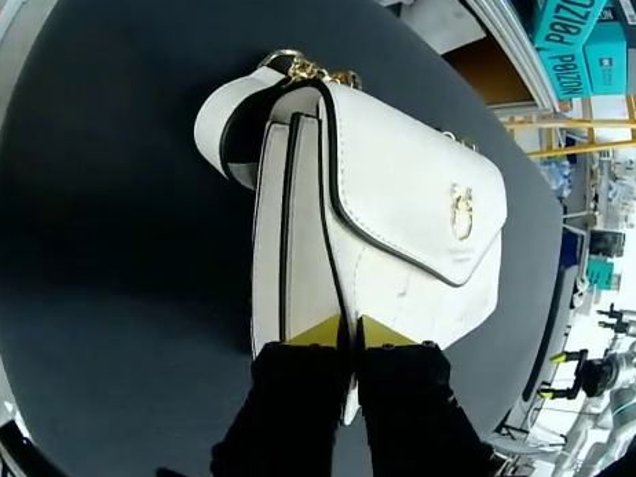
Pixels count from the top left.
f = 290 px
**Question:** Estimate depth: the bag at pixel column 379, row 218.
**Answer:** Maybe 10 cm.

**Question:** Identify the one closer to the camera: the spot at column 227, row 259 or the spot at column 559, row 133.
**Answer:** Pretty sure it's the spot at column 227, row 259.

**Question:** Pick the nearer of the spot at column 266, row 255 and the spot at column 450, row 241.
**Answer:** The nearer one is the spot at column 266, row 255.

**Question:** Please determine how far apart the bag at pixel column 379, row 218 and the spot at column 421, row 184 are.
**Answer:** I'd say 3 cm.

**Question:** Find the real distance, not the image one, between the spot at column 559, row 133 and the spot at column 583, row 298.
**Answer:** ~303 cm

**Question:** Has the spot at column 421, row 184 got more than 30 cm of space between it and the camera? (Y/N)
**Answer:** N

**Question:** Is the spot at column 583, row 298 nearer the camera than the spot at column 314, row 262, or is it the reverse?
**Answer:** The spot at column 314, row 262 is closer.

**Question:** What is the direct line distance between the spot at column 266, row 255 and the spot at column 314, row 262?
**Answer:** That's roughly 2 cm.

